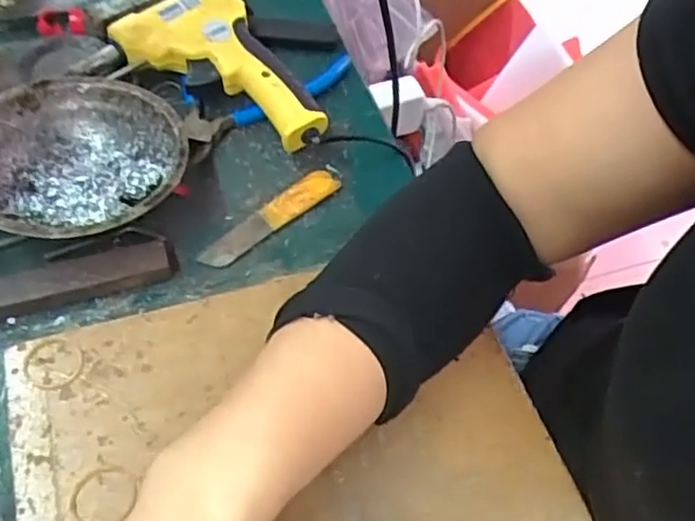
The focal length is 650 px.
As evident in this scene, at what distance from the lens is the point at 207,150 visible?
422 millimetres

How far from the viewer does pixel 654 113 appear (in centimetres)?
25.3

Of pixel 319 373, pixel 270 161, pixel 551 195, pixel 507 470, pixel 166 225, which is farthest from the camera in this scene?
pixel 270 161

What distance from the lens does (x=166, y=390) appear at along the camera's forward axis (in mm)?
335

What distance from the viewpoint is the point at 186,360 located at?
0.344 metres

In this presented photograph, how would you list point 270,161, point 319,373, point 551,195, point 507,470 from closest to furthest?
1. point 319,373
2. point 551,195
3. point 507,470
4. point 270,161

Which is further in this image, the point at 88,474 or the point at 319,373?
the point at 88,474

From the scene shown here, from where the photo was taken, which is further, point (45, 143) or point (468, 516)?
point (45, 143)

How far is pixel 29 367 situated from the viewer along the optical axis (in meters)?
0.335

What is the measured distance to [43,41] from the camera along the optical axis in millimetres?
452

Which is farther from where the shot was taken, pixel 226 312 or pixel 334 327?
pixel 226 312

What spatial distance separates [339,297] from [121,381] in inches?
5.28

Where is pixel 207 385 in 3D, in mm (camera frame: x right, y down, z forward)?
(-74, 66, 340)

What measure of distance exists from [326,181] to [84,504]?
231 millimetres

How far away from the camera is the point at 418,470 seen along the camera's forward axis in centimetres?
32.8

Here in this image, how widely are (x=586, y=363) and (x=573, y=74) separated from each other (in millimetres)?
186

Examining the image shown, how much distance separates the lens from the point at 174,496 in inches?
9.19

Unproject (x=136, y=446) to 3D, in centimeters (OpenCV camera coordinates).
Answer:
(-10.4, 9.1, 31.8)

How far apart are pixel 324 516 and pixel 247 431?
0.086m

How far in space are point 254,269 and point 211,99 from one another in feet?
0.454

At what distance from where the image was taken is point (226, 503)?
232 mm

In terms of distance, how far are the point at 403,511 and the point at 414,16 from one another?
552 millimetres

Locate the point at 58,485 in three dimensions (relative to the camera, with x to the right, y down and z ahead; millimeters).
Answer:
(-136, 106, 305)
